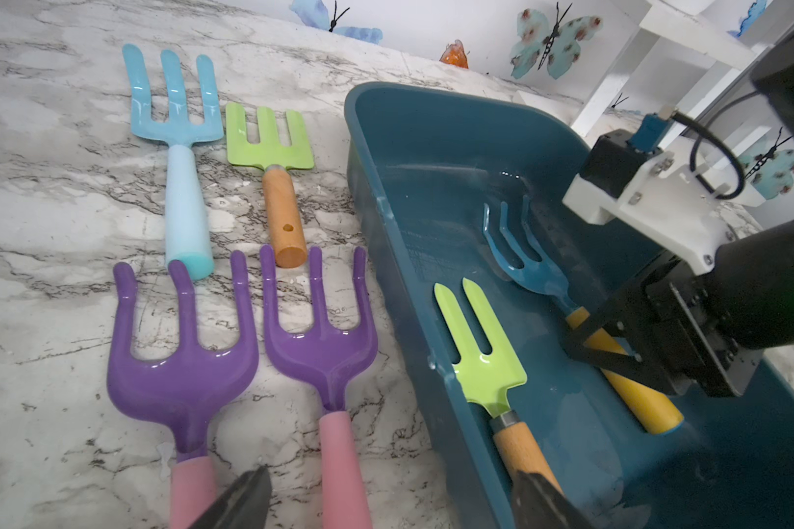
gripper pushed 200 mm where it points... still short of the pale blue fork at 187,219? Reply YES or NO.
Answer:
NO.
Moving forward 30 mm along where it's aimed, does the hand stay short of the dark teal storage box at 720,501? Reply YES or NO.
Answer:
YES.
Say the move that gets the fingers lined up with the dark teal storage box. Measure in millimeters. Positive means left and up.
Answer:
[-215, -119]
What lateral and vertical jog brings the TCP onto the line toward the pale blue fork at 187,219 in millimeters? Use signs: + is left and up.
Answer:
[125, 36]
